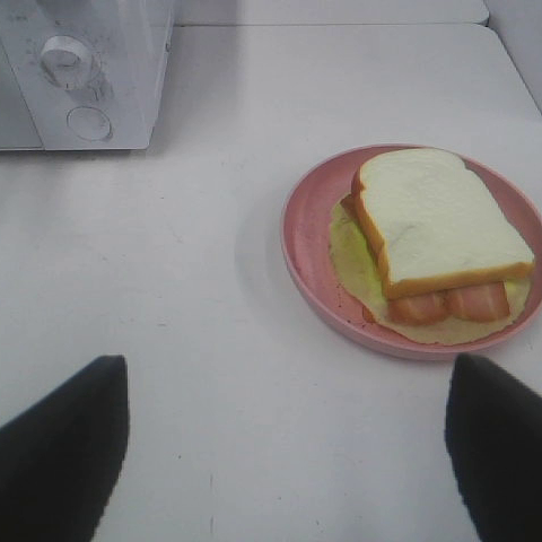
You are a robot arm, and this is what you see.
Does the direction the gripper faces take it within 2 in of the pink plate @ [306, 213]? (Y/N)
N

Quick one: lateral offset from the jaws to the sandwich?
That's 4.0 in to the right.

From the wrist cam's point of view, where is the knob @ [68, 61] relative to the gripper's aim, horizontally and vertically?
Shift it 6.2 in to the left and 2.1 in up.

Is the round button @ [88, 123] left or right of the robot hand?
Left for the round button @ [88, 123].

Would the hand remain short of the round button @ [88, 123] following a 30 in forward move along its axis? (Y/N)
N

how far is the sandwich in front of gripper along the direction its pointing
Roughly 10.6 in.

